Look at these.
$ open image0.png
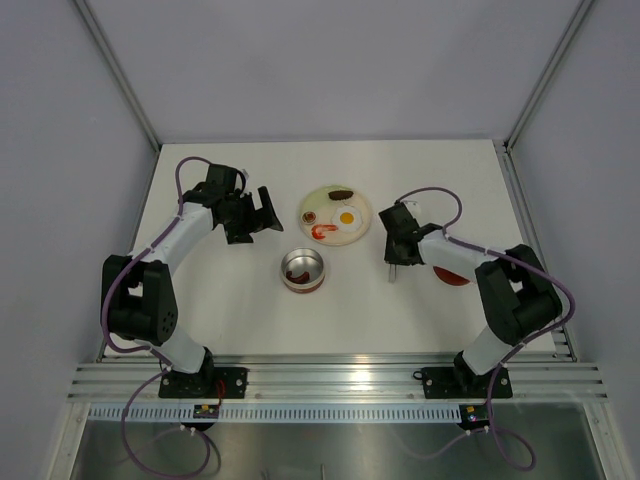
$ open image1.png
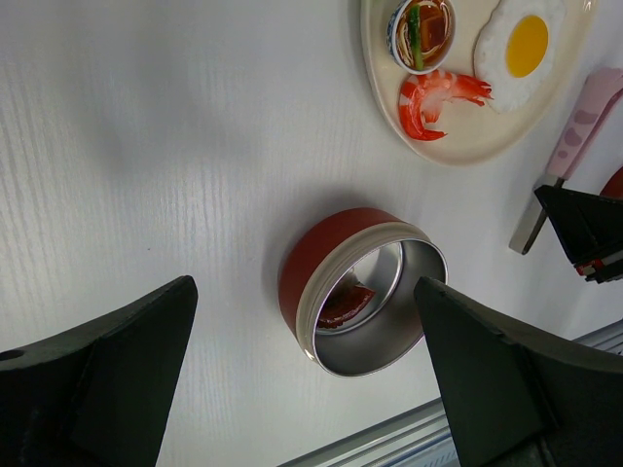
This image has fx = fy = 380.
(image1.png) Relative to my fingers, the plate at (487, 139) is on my right.
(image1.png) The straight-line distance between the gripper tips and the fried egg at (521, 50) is 24 centimeters.
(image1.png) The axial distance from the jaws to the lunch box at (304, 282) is 5 centimeters.
